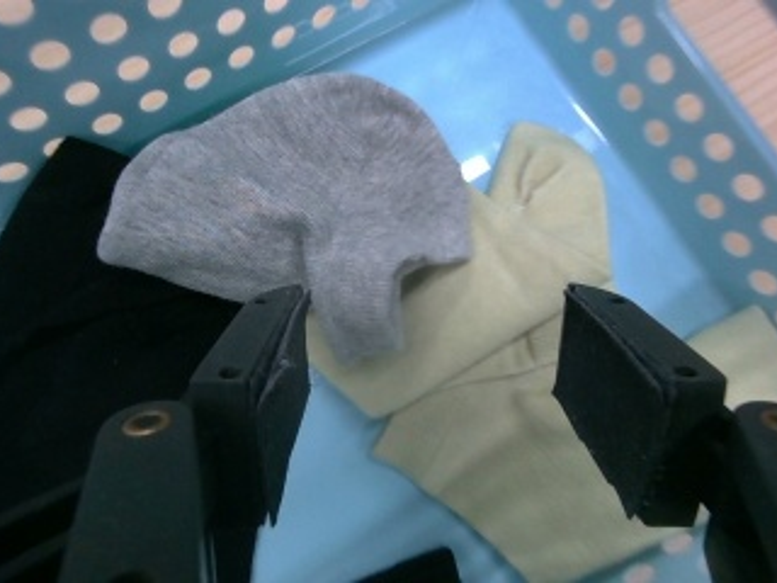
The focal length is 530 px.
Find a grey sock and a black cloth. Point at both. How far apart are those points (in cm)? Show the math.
Grey sock: pixel (302, 190), depth ≈ 15.0 cm
Black cloth: pixel (66, 338), depth ≈ 14.8 cm
Difference in the image plane ≈ 7.9 cm
Depth difference = 15.0 - 14.8 = 0.2 cm
Total distance = √(difference in the image plane² + depth difference²) = √(7.9² + 0.2²) = 7.9 cm
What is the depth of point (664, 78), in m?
0.164
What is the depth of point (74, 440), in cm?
14.7
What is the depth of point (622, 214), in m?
0.191
